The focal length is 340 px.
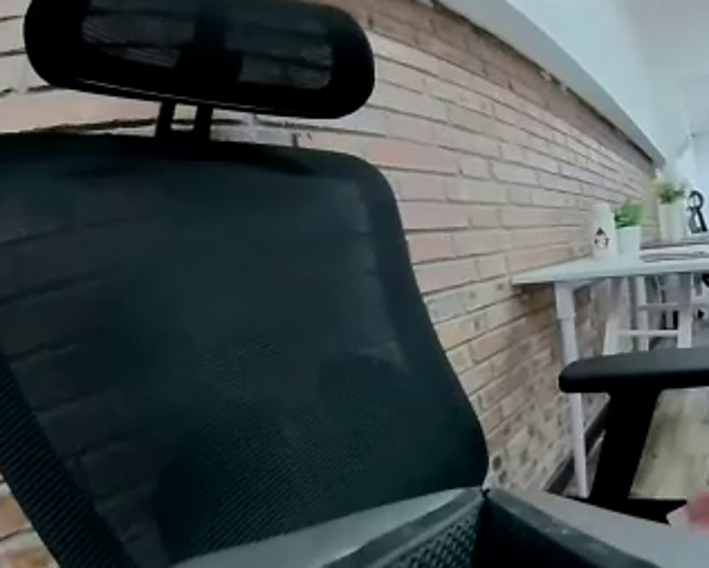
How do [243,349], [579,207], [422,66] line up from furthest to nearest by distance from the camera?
[579,207] > [422,66] > [243,349]

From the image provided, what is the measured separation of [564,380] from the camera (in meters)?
0.385

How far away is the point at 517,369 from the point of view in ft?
2.460

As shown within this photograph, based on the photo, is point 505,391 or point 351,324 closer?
point 351,324

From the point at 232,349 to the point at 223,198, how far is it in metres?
0.151

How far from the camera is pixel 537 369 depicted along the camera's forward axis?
78.9 centimetres

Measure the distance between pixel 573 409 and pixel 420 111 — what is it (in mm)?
967

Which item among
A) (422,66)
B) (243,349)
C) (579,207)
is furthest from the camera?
(579,207)

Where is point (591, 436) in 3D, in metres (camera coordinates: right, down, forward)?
(0.836, 0.568, 0.948)

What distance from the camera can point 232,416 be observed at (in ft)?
1.022

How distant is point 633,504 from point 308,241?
0.575m

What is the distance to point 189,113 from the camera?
0.423 m

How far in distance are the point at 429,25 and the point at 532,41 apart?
0.392 meters

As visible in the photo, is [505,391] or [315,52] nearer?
[315,52]

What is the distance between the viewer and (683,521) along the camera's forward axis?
0.202 m

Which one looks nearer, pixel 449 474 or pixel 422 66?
pixel 449 474

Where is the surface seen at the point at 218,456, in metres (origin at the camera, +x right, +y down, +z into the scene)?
(-0.129, 0.148, 0.291)

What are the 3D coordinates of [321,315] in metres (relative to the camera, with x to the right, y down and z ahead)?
(-0.036, 0.034, 0.389)

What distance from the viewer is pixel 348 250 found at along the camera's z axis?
1.390 ft

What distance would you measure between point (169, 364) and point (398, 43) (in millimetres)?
624

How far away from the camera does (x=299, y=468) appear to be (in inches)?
12.64

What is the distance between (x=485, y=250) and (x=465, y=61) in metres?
0.421

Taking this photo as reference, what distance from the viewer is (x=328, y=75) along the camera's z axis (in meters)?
0.413
